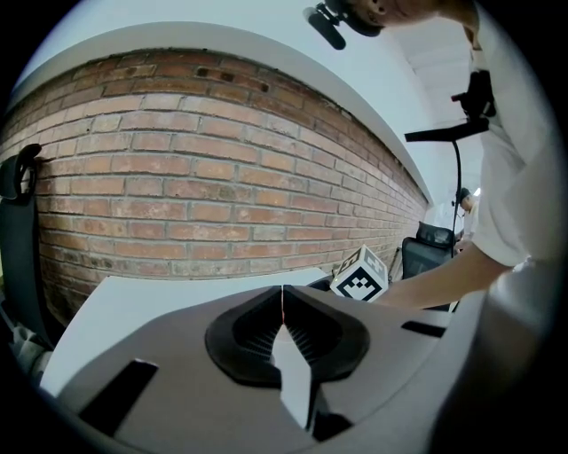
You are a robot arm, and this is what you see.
Q1. What's the z-distance of the brick wall located at (223, 178) from the camera?
(A) 23.0 centimetres
(B) 34.1 centimetres
A1. (B) 34.1 centimetres

Q2. What's the z-distance of the point at (230, 301) from the camera?
(A) 2.7 centimetres
(B) 8.1 centimetres
(C) 3.9 centimetres
(D) 5.6 centimetres
A2. (B) 8.1 centimetres

Q3. What's the z-distance of the point at (270, 277) from the camera?
(A) 47.3 centimetres
(B) 23.0 centimetres
A3. (A) 47.3 centimetres

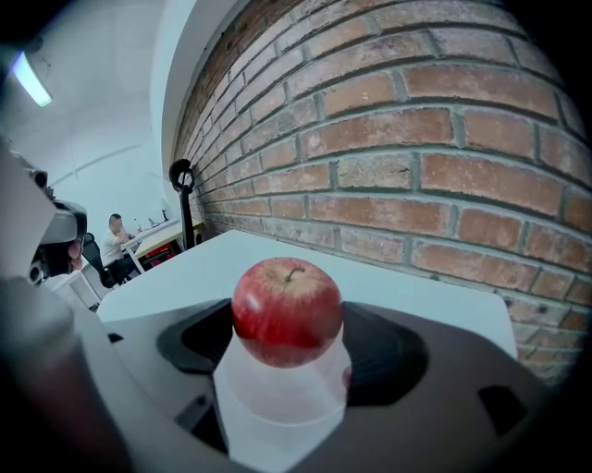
Q4. What's the z-distance of the apple located at (288, 311) from the camera?
(A) 29.3 centimetres
(B) 6.3 centimetres
(C) 13.6 centimetres
A4. (B) 6.3 centimetres

Q5. What's the z-distance of the point at (283, 116) from the camera?
(A) 14.8 centimetres
(B) 22.3 centimetres
A5. (B) 22.3 centimetres

Q6. What's the z-distance of the point at (378, 186) from the camera?
(A) 17.6 centimetres
(B) 12.4 centimetres
A6. (A) 17.6 centimetres

